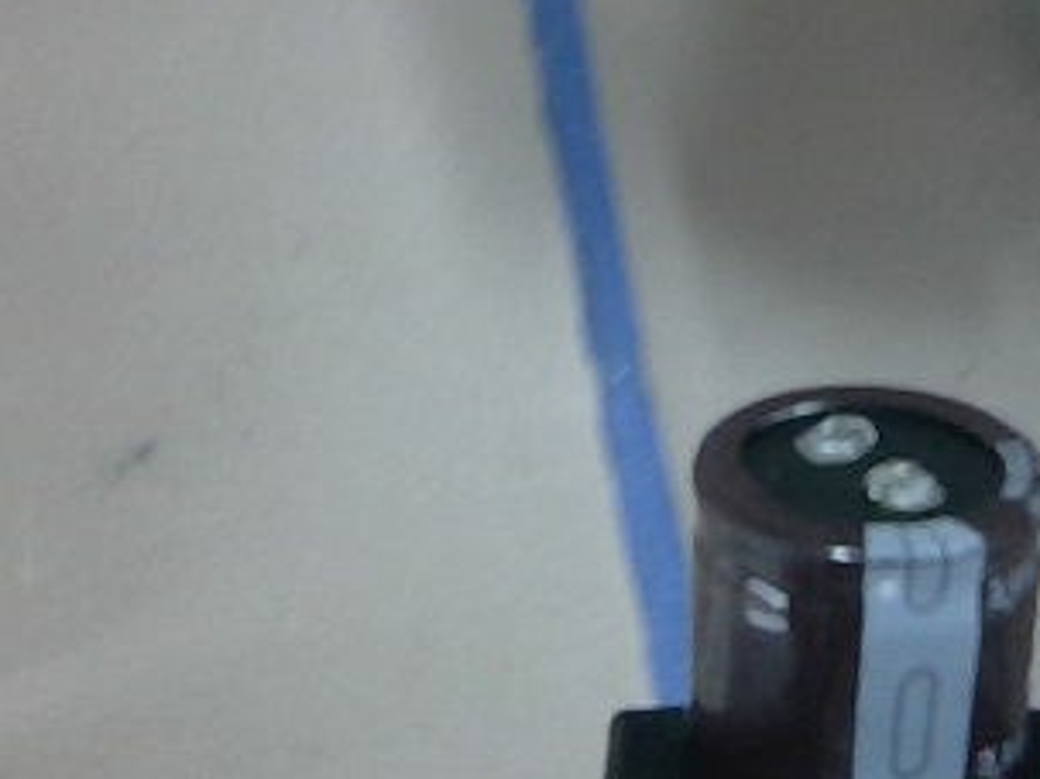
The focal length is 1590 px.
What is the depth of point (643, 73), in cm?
24.3
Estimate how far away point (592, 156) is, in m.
0.247
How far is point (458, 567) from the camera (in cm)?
26.6
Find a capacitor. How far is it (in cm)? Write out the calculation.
Location: (870, 516)
Edge pixels: (695, 714), (1024, 719)
Apparent size = sqrt((1024 - 695)**2 + (719 - 714)**2) = 329 px
Real size ~ 2.9 cm
Distance = focal length * real size / apparent size = 1590 * 2.9 / 329 = 14.0 cm
